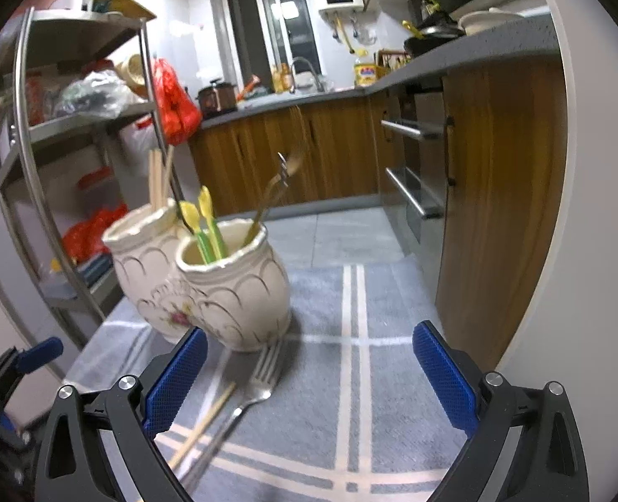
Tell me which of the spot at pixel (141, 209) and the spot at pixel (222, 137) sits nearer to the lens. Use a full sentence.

Between the spot at pixel (141, 209) and the spot at pixel (222, 137), the lens is nearest to the spot at pixel (141, 209).

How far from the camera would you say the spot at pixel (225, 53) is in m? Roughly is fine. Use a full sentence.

The spot at pixel (225, 53) has a depth from the camera of 1.62 metres.

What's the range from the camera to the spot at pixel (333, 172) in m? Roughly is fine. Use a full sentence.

The image puts the spot at pixel (333, 172) at a depth of 1.59 metres.

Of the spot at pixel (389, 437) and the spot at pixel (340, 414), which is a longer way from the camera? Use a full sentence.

Seen from the camera, of the spot at pixel (389, 437) and the spot at pixel (340, 414) the further one is the spot at pixel (340, 414).

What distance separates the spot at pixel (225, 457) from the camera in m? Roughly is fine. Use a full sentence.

In this image, the depth of the spot at pixel (225, 457) is roughly 0.13 metres.

